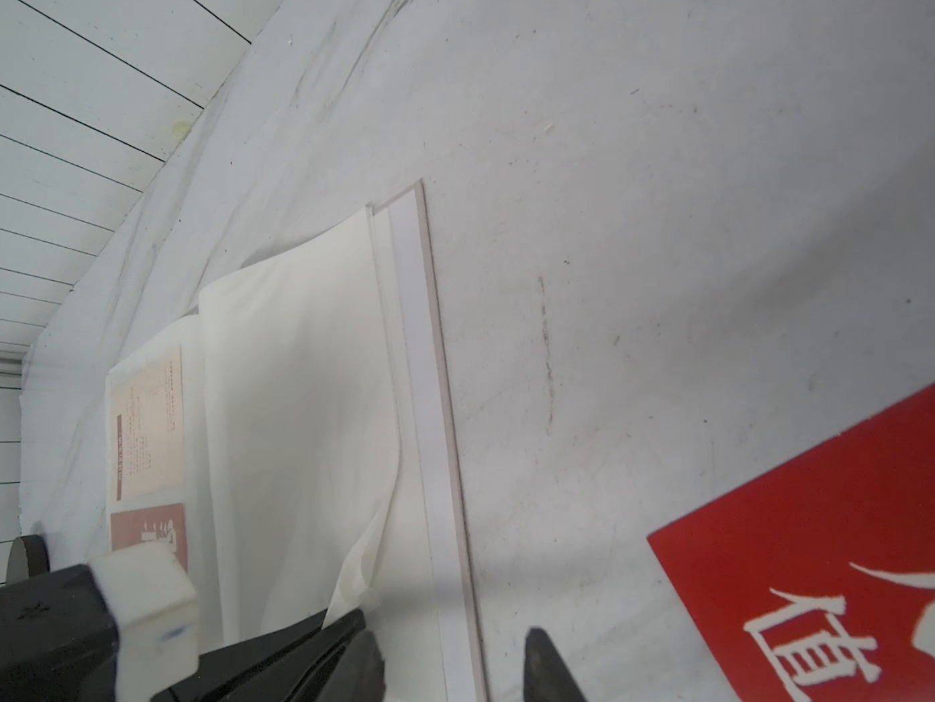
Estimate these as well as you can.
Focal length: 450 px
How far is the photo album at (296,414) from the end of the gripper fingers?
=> I estimate 20.7 cm.
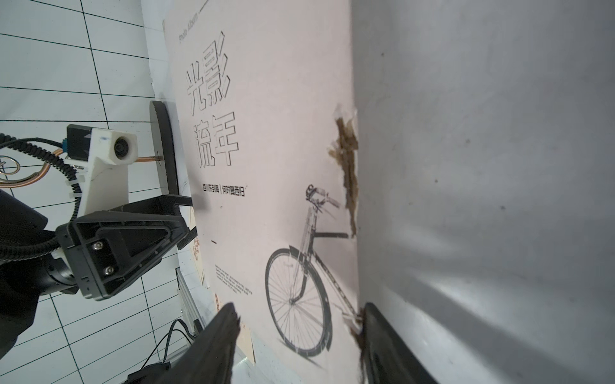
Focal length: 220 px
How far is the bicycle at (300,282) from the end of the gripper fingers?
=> I estimate 1.7 cm.
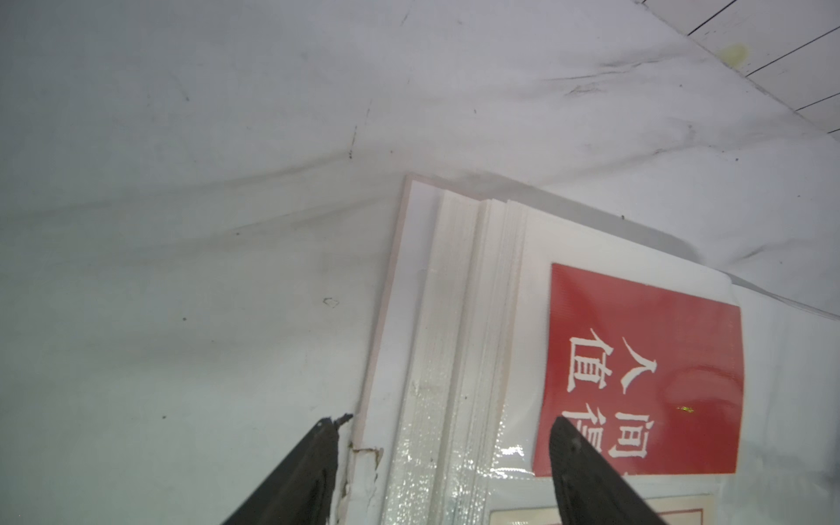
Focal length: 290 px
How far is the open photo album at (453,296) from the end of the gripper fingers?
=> I estimate 6.7 cm.
